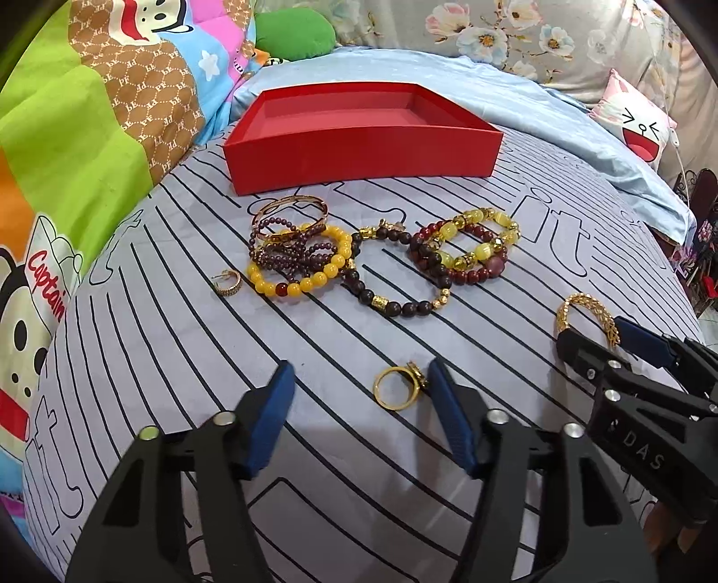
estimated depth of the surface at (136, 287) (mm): 152
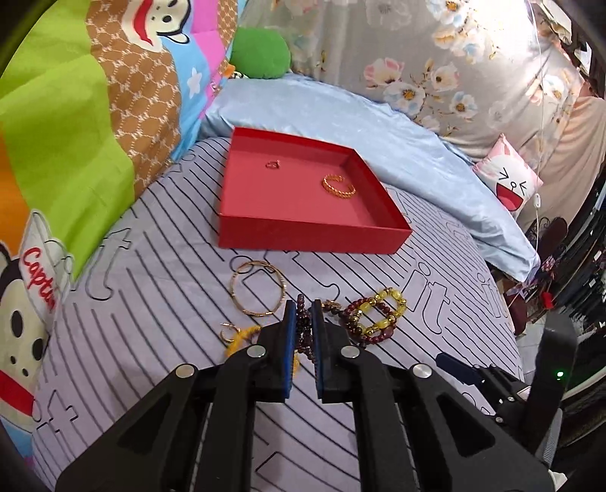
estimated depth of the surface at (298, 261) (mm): 266
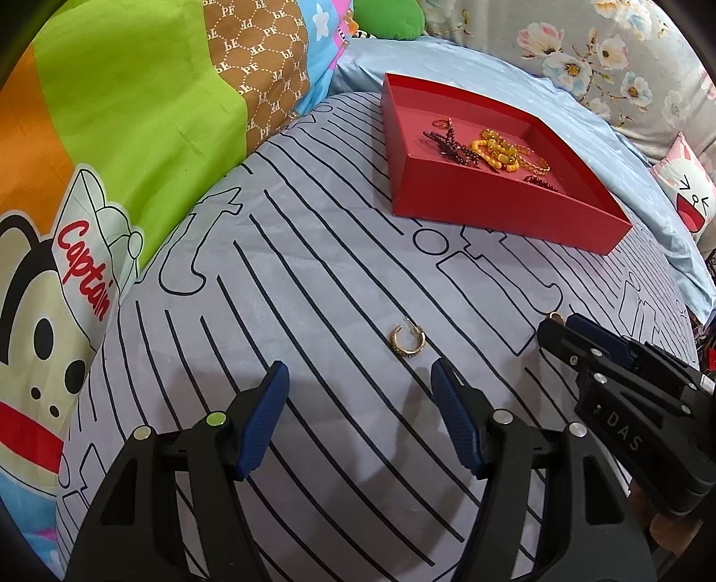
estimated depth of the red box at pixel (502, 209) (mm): 171
